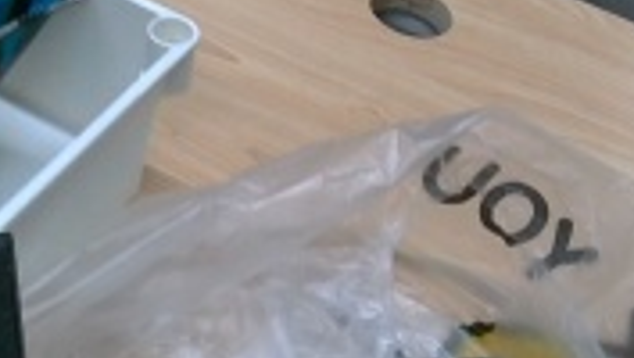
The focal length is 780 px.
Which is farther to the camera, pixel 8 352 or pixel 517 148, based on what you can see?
pixel 517 148

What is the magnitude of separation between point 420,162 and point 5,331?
201 mm

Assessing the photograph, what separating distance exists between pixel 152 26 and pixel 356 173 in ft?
0.308

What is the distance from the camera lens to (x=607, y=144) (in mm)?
425

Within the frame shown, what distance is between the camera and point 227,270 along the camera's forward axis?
0.899ft

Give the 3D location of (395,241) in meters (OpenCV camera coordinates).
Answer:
(0.031, 0.025, 0.309)

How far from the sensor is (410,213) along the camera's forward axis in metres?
0.328

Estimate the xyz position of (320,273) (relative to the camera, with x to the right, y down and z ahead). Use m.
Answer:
(0.001, 0.036, 0.295)

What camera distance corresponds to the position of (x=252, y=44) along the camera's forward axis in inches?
16.42

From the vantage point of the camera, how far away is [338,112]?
1.299ft

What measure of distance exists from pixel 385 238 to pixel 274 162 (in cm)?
6.3

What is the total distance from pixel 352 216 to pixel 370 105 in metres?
0.120

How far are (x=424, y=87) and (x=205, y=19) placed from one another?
123 millimetres

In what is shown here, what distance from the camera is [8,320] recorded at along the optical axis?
3.53 inches

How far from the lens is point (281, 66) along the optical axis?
0.410 meters

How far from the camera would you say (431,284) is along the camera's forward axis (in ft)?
1.084

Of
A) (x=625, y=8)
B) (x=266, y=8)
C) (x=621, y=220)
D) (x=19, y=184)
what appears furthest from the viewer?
(x=625, y=8)

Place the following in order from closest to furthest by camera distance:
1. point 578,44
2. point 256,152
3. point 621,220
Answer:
point 621,220
point 256,152
point 578,44

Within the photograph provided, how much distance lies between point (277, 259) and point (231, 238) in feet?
0.083

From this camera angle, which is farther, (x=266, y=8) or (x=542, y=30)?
(x=542, y=30)

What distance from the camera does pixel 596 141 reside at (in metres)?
0.425

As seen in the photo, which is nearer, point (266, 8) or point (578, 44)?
point (266, 8)

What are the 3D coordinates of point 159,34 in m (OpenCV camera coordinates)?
(-0.060, -0.054, 0.293)
